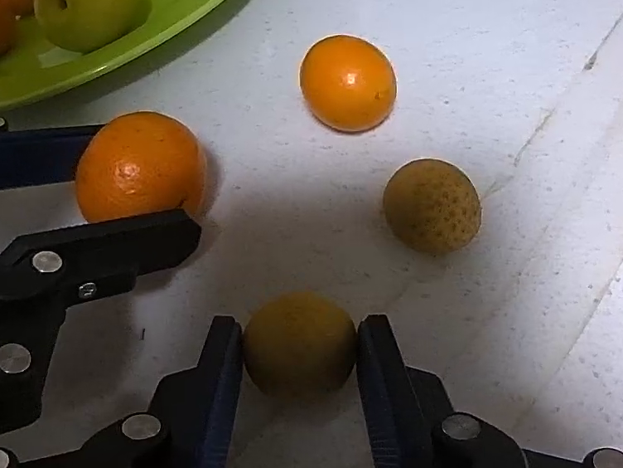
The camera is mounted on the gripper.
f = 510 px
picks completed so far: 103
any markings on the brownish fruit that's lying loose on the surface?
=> Yes, it has small dark speckles on its skin.
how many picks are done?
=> 103 picks are done so far.
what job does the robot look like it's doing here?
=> It looks like it's picking up round fruits, possibly to put them on the plate.
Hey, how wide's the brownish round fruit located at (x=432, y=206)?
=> Around 1.0 inches
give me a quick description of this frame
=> Two black grippers are over a pale surface, one holding a brownish round fruit and the other around an orange one, with two more round fruits loose nearby and a green plate of fruit in the top left corner.
